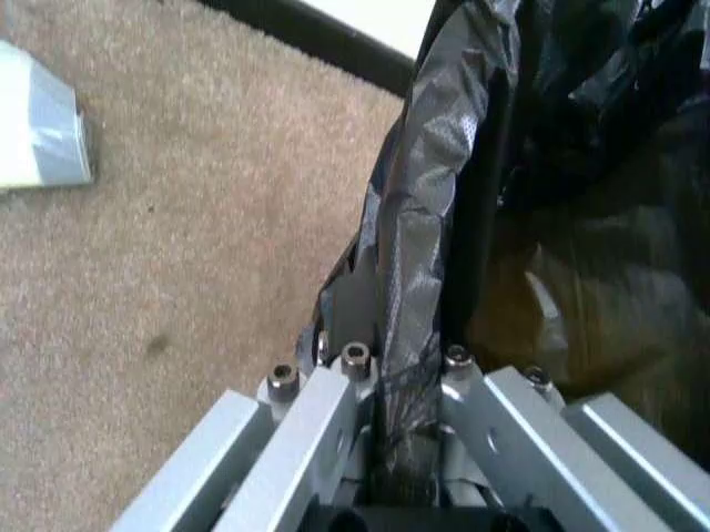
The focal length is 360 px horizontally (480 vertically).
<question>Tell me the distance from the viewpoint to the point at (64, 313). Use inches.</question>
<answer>Close to 11.8 inches.</answer>
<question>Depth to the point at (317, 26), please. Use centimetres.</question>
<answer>Roughly 45.0 centimetres from the viewpoint.</answer>
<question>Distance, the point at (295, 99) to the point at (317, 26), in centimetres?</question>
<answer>The distance is about 7.5 centimetres.</answer>
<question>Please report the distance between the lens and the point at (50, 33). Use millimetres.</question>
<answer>Estimated at 344 millimetres.</answer>
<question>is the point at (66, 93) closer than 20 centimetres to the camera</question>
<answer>No</answer>
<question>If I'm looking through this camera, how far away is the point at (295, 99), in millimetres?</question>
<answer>It's 449 millimetres away.</answer>
